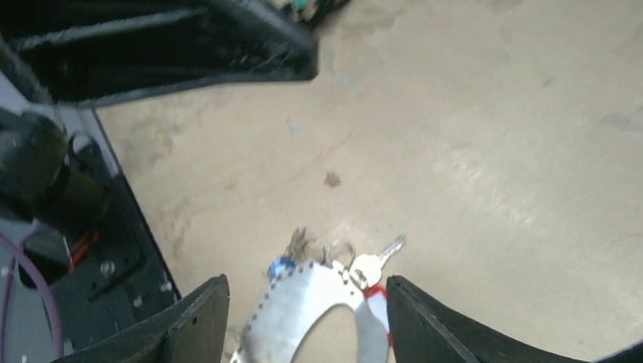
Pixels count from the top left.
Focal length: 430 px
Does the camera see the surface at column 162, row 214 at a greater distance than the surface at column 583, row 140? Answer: yes
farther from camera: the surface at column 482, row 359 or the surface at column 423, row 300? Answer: the surface at column 423, row 300
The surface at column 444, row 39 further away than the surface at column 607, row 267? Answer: yes
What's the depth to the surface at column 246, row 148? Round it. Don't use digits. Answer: forty-five centimetres
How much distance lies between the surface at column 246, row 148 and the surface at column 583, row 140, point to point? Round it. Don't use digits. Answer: thirty centimetres
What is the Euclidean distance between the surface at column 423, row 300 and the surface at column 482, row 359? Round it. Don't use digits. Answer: four centimetres
